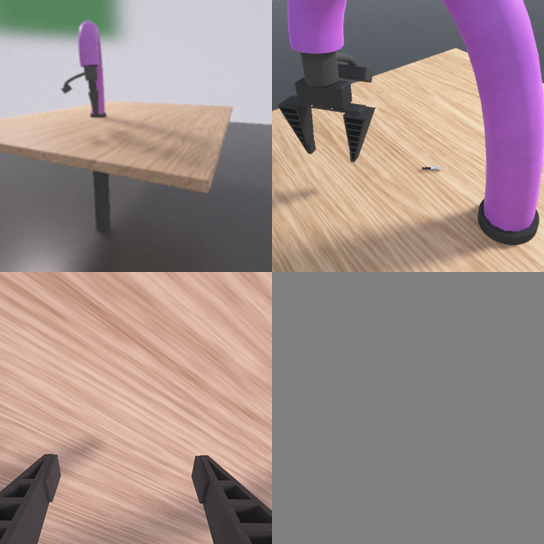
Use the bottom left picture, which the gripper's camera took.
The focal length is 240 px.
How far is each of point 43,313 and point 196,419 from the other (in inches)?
5.13

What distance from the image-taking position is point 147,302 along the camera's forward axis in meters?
0.139

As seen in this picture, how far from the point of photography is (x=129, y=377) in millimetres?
166

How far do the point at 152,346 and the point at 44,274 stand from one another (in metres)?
0.074

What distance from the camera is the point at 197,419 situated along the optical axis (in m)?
0.189

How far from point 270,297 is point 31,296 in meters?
0.137

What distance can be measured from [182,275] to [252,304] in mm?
44

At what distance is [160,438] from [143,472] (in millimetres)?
43

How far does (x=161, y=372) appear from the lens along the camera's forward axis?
0.165 m

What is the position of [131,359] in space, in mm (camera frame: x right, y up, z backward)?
(-3, 32, -159)

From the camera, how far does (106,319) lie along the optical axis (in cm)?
14.4

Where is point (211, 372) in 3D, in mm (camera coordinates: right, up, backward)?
(51, 24, -166)

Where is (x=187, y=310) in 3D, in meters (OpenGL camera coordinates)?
(0.030, 0.057, -0.143)

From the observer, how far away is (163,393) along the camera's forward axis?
174 millimetres

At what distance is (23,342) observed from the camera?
5.92 inches

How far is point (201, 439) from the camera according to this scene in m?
0.201

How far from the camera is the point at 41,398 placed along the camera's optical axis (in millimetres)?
174
